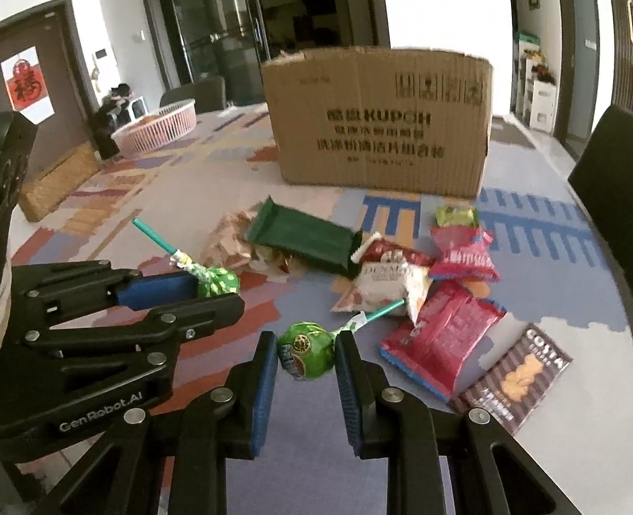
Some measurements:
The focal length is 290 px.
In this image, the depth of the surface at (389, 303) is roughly 6.9 inches.
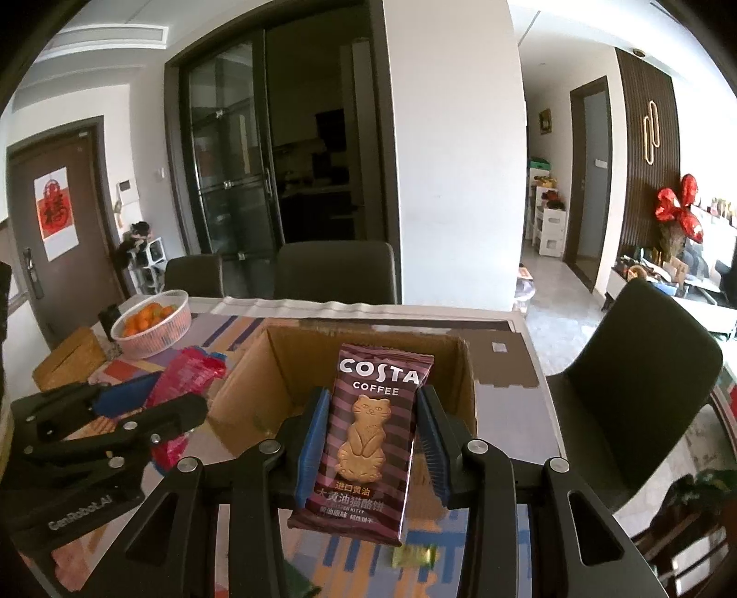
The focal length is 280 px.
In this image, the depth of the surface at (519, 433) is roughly 12.9 inches.
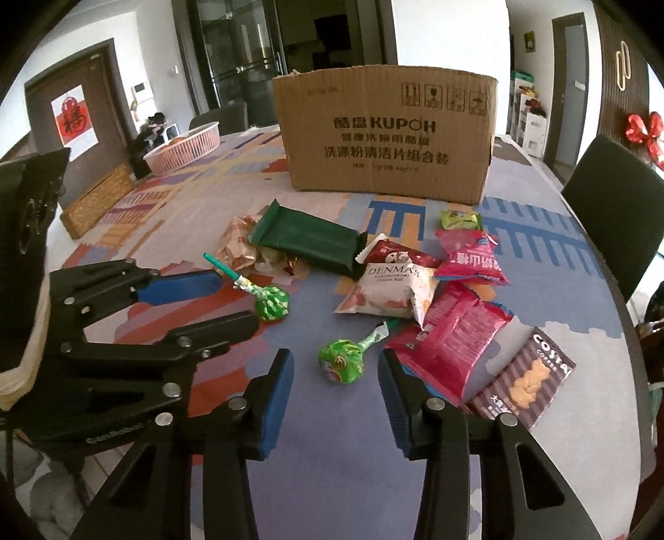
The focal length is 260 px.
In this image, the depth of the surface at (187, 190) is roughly 15.7 inches.
